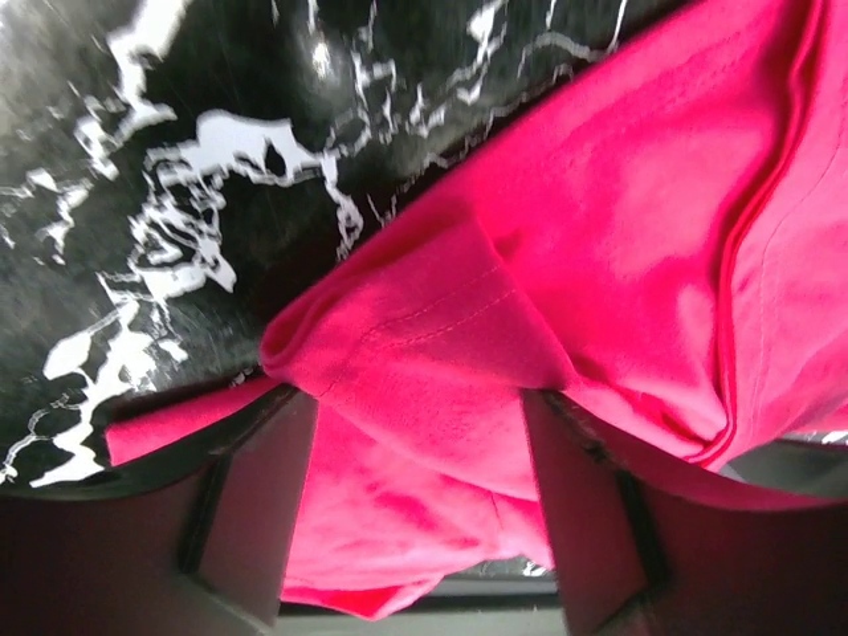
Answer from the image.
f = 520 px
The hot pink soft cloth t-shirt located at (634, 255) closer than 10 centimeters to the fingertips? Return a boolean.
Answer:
true
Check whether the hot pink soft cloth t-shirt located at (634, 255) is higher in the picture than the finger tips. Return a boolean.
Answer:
true
